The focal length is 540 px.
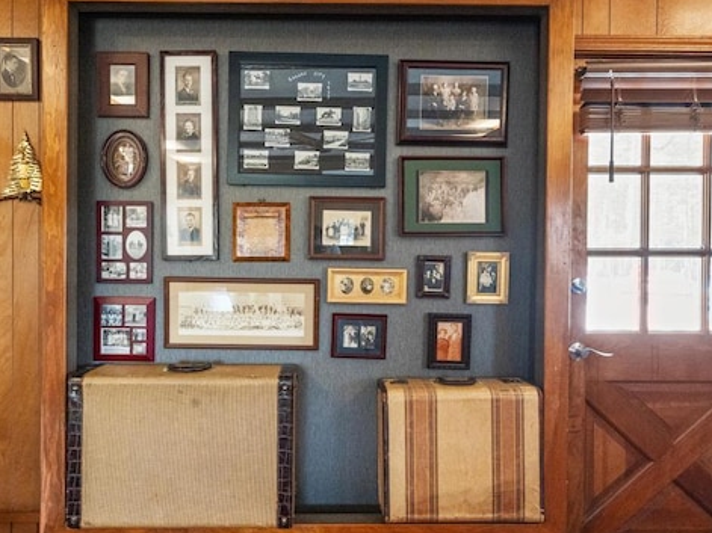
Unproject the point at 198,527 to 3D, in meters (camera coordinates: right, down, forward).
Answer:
(-0.53, 0.88, 1.80)

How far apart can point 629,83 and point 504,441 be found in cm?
140

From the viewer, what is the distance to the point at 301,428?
6.59ft

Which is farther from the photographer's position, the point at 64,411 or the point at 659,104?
the point at 659,104

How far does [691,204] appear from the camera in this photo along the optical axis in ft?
7.29

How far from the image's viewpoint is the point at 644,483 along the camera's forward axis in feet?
7.27

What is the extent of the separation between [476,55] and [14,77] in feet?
5.83

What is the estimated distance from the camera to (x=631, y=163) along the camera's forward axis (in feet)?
7.23

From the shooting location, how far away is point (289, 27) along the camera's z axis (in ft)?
6.41

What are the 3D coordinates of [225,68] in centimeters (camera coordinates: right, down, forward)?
(-48, -73, 195)

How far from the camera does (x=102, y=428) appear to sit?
5.71 ft

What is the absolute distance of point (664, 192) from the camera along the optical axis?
2210 millimetres

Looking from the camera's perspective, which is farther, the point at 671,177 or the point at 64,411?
the point at 671,177

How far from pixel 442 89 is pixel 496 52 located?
0.25 meters

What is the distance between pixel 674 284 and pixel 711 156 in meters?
0.53

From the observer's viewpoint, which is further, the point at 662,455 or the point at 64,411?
the point at 662,455

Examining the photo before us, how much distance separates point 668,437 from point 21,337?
8.47 ft

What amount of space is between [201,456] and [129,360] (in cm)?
48

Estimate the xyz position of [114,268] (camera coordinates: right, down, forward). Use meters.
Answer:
(-0.89, 0.01, 1.94)

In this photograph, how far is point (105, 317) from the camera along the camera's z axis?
1947mm

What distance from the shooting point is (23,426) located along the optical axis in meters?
2.07
